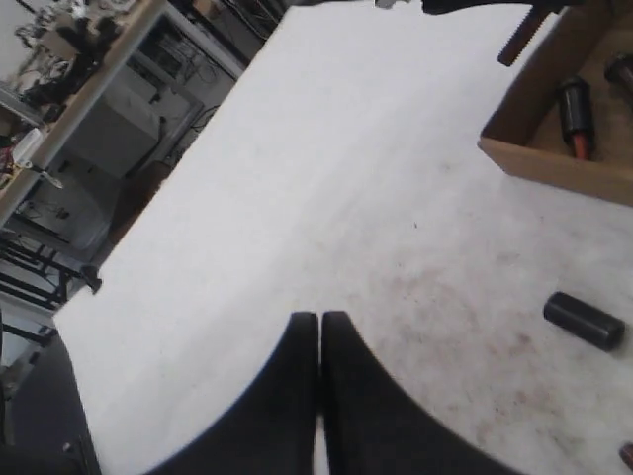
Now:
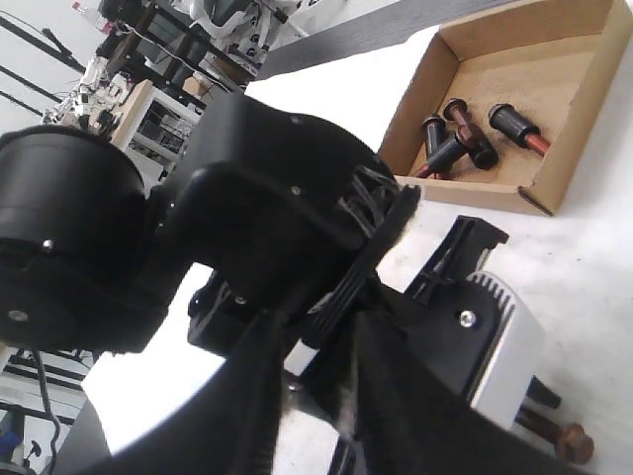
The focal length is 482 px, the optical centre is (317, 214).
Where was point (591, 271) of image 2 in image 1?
out of view
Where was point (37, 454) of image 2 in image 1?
out of view
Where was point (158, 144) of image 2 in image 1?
[155, 64]
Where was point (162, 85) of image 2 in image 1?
[172, 0]
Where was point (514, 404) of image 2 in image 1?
out of view
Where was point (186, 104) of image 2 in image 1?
[195, 24]
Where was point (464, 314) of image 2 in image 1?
out of view
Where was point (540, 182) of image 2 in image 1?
out of view
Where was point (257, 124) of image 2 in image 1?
out of view
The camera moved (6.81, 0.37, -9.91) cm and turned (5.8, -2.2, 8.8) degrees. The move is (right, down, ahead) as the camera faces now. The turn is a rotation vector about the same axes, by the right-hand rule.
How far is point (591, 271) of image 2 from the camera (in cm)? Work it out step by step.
In image 1: out of view, so can't triangulate
Depth ≈ 27.6 cm
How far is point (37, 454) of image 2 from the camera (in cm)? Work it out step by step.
In image 1: out of view, so can't triangulate
Depth ≈ 233.1 cm
